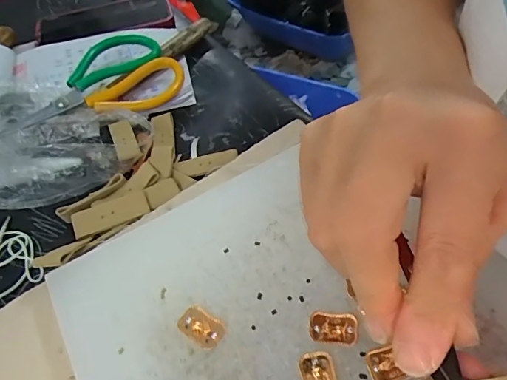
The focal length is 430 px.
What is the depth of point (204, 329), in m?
0.25
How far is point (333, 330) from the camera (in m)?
0.24
